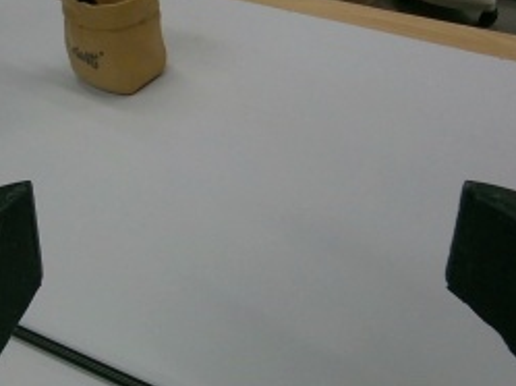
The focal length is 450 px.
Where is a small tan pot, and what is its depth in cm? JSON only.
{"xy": [117, 50], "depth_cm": 34.5}
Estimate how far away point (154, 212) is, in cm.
27.4
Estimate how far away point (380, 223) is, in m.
0.257
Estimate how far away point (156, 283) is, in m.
0.237
